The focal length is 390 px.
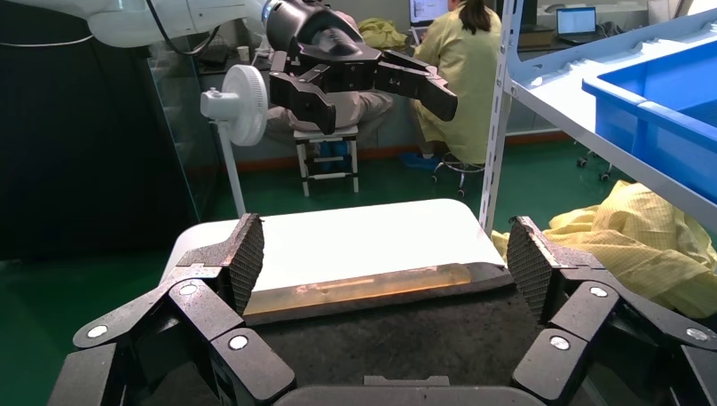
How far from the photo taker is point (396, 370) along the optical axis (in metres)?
0.47

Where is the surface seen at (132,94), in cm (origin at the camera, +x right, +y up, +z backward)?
(-90.9, 43.6, -156.6)

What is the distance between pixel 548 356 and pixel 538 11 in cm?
351.6

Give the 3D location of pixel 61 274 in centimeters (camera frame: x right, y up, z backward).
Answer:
(-151.7, -36.3, -198.6)

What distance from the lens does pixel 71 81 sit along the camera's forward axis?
1504 millimetres

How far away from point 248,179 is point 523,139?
2.19 metres

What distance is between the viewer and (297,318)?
0.54 meters

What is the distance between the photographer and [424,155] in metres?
2.66

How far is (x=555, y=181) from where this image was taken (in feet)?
8.83

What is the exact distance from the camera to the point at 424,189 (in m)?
2.54

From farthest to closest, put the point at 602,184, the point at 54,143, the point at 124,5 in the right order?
the point at 602,184
the point at 54,143
the point at 124,5

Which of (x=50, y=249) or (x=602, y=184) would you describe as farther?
(x=602, y=184)

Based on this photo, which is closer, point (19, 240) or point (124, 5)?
point (124, 5)

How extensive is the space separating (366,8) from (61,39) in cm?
186.7

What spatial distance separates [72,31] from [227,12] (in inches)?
49.48

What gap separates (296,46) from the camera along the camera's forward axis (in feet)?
1.17

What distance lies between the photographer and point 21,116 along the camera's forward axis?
1.55 metres

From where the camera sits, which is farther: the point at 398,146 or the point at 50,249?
the point at 398,146

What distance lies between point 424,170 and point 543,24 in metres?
1.52

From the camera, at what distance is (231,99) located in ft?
5.37

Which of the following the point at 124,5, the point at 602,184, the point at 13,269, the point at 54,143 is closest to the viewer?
the point at 124,5

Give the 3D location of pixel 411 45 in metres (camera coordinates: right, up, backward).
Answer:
(0.377, 1.118, -2.744)

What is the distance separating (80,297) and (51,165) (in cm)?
63.4
